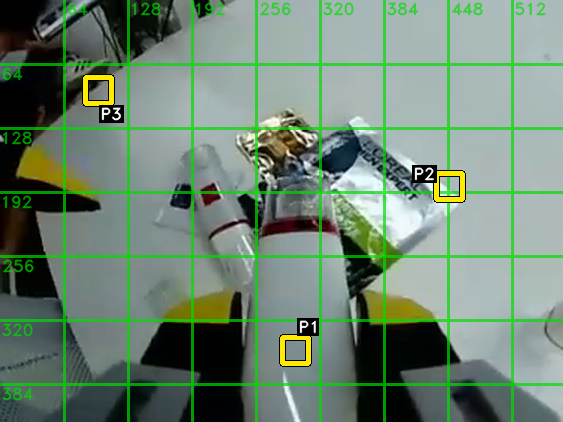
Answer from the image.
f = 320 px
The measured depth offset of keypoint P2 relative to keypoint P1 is one hundred twenty-nine millimetres.
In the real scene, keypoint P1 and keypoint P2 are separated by one hundred ninety millimetres, point to point.
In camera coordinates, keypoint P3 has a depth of three hundred eighty-nine millimetres.
